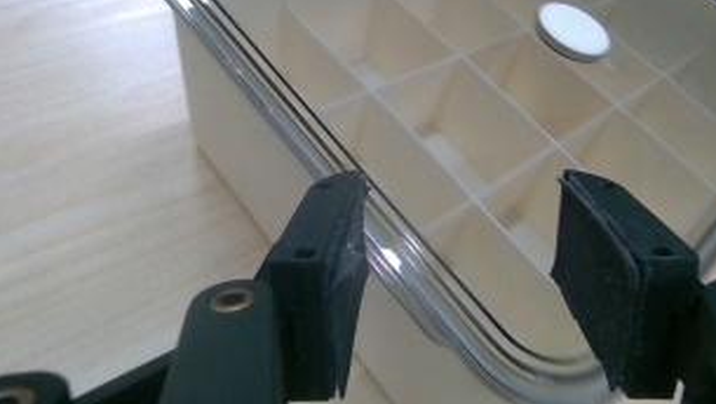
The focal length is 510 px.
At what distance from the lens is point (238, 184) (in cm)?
21.3

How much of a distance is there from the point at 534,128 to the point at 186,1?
0.482 feet

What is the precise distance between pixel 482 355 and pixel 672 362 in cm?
5.0

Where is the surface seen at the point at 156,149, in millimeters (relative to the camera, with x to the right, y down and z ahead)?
(-87, -23, 232)

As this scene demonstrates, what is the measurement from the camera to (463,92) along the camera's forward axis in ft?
0.803

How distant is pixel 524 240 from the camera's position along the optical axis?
0.241 m

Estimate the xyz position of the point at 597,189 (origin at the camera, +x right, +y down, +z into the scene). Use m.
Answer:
(0.043, -0.002, 0.087)

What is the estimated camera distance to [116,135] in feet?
0.763

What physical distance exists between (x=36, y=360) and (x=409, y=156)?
0.145 m

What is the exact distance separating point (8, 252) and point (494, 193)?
180 mm

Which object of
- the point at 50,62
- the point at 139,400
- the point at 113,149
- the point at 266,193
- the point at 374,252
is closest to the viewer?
the point at 139,400

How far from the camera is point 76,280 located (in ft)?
0.635

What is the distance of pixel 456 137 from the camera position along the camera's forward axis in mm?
261

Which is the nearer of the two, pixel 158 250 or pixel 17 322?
pixel 17 322

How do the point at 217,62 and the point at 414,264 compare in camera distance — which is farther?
the point at 217,62

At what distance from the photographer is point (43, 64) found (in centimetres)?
24.8

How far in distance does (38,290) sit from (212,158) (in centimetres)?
7.7

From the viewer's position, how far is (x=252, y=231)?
0.218 meters

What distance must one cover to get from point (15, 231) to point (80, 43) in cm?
10.7

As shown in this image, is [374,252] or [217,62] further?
[217,62]

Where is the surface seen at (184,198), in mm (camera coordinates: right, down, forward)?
(-72, -2, 221)

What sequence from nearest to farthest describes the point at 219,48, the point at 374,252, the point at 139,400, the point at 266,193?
the point at 139,400
the point at 374,252
the point at 219,48
the point at 266,193

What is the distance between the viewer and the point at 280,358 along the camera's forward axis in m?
0.064
